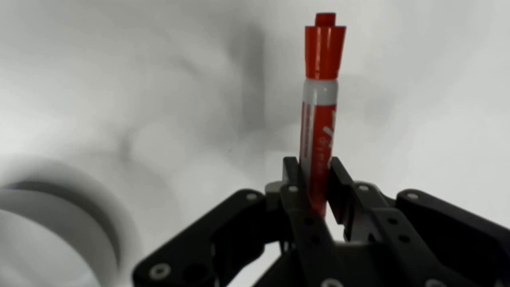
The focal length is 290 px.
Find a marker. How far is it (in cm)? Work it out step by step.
Position in the image: (324, 35)
Edge pixels: (301, 111), (335, 115)
Size in the image = sqrt((335 - 301)**2 + (115 - 111)**2) = 34 px
Real size ~ 1.6 cm
Distance = focal length * real size / size in the image = 290 * 1.6 / 34 = 13.6 cm
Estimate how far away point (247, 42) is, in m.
0.23
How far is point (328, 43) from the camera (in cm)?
12.6
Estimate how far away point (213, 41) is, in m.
0.23
